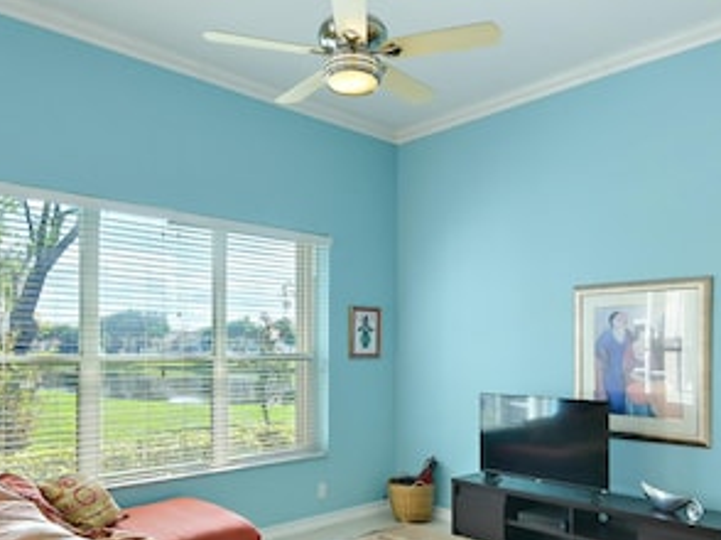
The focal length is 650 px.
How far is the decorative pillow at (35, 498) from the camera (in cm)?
293.2
